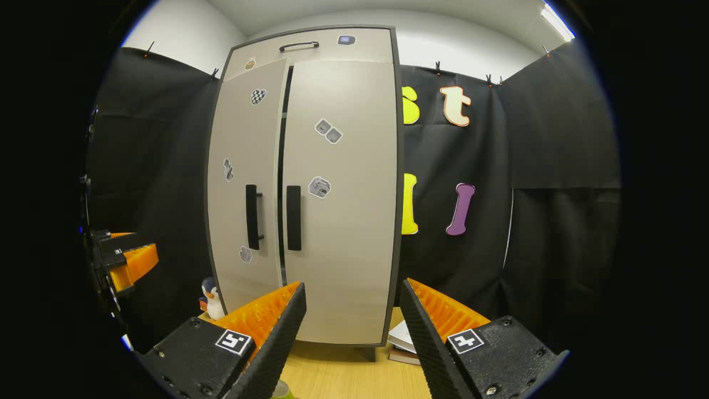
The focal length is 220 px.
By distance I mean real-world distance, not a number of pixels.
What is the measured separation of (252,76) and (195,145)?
605 millimetres

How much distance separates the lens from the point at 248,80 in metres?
0.43

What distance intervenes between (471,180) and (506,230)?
0.39 metres

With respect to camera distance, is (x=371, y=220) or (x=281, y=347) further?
(x=371, y=220)

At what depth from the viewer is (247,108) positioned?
431 mm

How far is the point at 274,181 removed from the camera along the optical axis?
0.43 metres

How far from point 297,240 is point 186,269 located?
808 millimetres

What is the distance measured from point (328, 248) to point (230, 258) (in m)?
0.27

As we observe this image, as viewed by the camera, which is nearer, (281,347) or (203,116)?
(281,347)

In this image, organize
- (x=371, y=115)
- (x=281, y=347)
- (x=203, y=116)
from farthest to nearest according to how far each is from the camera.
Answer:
1. (x=203, y=116)
2. (x=371, y=115)
3. (x=281, y=347)

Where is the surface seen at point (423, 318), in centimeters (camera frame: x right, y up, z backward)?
(3.7, -7.0, -9.2)

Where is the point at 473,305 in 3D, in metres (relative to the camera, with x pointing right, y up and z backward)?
(0.724, -0.707, -0.980)

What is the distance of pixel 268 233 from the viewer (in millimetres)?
436

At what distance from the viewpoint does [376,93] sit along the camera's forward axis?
1.375 ft

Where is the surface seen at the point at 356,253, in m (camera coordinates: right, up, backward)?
(0.006, -0.127, -0.439)

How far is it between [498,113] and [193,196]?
5.573ft

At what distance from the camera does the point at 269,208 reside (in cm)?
43.2

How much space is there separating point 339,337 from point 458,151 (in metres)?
1.02

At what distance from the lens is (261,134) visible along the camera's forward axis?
0.43 metres

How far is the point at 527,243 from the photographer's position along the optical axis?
2.679ft

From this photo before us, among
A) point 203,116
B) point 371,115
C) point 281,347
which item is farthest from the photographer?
point 203,116

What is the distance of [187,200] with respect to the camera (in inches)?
30.23
